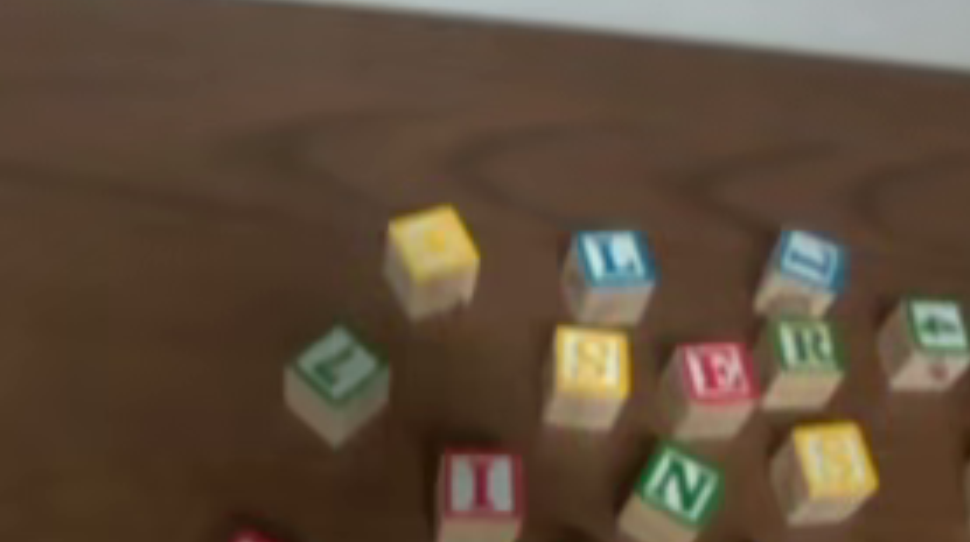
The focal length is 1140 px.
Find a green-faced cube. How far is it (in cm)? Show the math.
Pixel: (334, 379)
Edge pixels: (302, 351), (369, 418)
Span in pixels = √((369 - 302)² + (418 - 351)²) = 95 px
Actual span ≈ 3.7 cm
Distance from the camera = focal length · actual span / span in pixels = 1140 · 3.7 / 95 = 44.4 cm
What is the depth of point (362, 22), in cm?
57.4
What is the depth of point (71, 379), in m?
0.448
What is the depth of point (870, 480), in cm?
46.1
